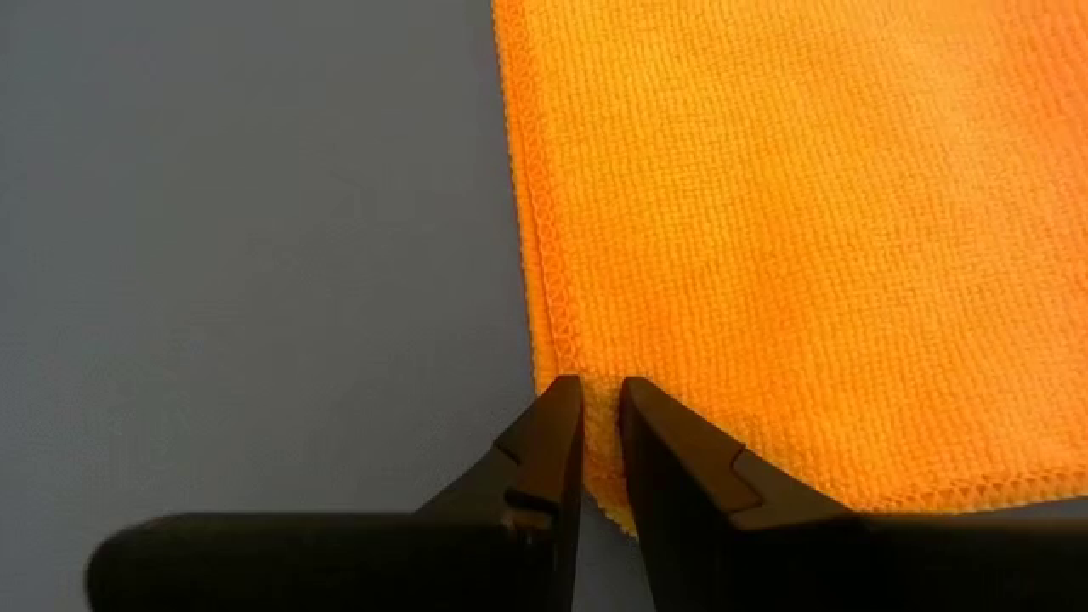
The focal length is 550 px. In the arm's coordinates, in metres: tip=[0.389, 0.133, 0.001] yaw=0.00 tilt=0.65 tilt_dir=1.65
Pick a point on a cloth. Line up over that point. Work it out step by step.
Cloth: at (803, 162)
Where the gripper would land: (600, 401)
Gap right in the image ~ 0.045 m
Gap up in the image ~ 0.050 m
Image right, in the arm's axes = (cos(yaw), sin(yaw)) = (cos(0.00), sin(0.00)) = (1.000, 0.000)
Image up, in the arm's axes = (-sin(yaw), cos(yaw)) = (0.000, 1.000)
Move = gap right * image right + gap up * image up = 0.045 * (1.000, 0.000) + 0.050 * (0.000, 1.000) = (0.045, 0.050) m
New position = tip + move = (0.389, 0.133) + (0.045, 0.050) = (0.434, 0.183) m
Length of the move = sqrt(0.045**2 + 0.050**2) = 0.067 m
Lined up to begin with (within 0.02 m)? 0.067 >= 0.02, so no
